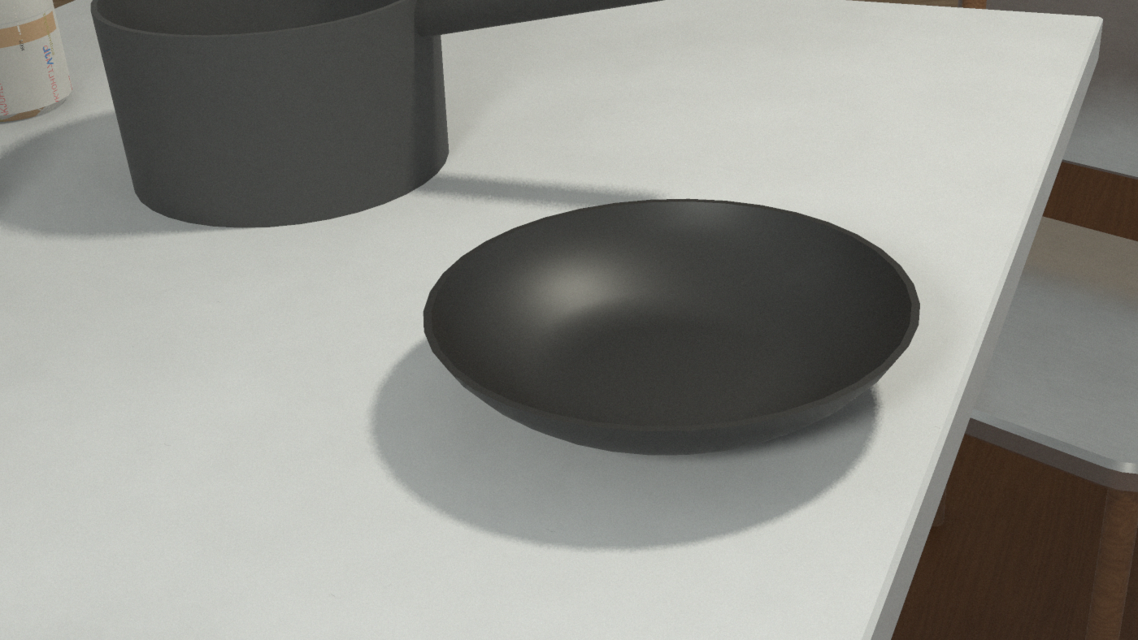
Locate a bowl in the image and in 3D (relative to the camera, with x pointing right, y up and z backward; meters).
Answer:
(671,323), at (0.041, -0.001, -0.577)

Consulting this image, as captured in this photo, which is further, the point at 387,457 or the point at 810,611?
the point at 387,457

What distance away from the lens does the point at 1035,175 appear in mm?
697

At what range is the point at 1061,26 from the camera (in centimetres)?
89.7

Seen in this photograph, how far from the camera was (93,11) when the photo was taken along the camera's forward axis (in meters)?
0.69

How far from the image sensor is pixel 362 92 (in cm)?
67.7

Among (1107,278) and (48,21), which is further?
(1107,278)

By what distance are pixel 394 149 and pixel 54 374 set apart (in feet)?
0.67

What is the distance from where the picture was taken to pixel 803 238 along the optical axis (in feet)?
1.91

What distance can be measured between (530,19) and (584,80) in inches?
7.10

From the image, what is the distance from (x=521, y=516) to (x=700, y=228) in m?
0.18

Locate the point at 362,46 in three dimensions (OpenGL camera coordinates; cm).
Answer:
(-9.5, 12.7, -66.7)

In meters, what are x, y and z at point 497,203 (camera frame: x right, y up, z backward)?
(-0.035, 0.057, -0.702)

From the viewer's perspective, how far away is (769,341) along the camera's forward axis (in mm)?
560

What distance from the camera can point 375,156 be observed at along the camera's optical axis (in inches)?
27.34

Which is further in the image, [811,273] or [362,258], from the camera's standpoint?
[362,258]

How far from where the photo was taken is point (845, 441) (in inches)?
19.82

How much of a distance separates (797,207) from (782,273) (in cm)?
10.6
